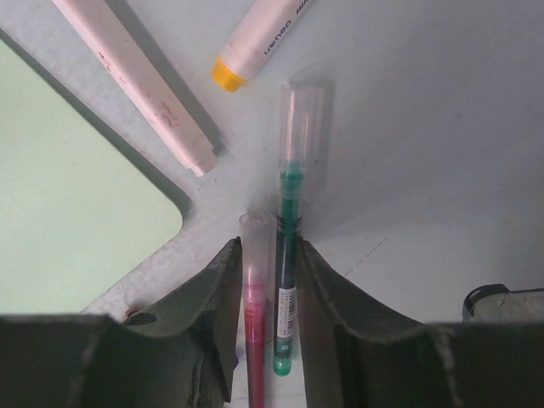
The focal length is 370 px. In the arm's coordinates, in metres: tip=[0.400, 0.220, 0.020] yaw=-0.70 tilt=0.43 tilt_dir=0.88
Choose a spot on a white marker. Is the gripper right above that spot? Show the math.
White marker: at (90, 16)
Spot straight below the gripper: (268, 239)
Error right in the picture ≈ -0.053 m
Error up in the picture ≈ 0.083 m
Picture right, in the arm's axes = (cos(yaw), sin(yaw)) = (cos(-0.70), sin(-0.70)) = (0.765, -0.644)
Picture up, in the arm's axes = (-sin(yaw), cos(yaw)) = (0.644, 0.765)
Move = error right · picture right + error up · picture up = -0.053 · (0.765, -0.644) + 0.083 · (0.644, 0.765) = (0.013, 0.098) m
Goal = tip + move = (0.400, 0.220) + (0.013, 0.098) = (0.413, 0.318) m
Length of the move = √(0.013² + 0.098²) = 0.099 m
Lined up (within 0.02 m)? 0.099 ≥ 0.02, so no
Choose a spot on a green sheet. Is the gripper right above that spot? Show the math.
Green sheet: at (40, 216)
Spot straight below the gripper: (268, 239)
Error right in the picture ≈ -0.094 m
Error up in the picture ≈ 0.010 m
Picture right, in the arm's axes = (cos(yaw), sin(yaw)) = (cos(-0.70), sin(-0.70)) = (0.765, -0.644)
Picture up, in the arm's axes = (-sin(yaw), cos(yaw)) = (0.644, 0.765)
Move = error right · picture right + error up · picture up = -0.094 · (0.765, -0.644) + 0.010 · (0.644, 0.765) = (-0.065, 0.068) m
Goal = tip + move = (0.400, 0.220) + (-0.065, 0.068) = (0.335, 0.288) m
Length of the move = √((-0.065)² + 0.068²) = 0.094 m
Lined up (within 0.02 m)? 0.094 ≥ 0.02, so no
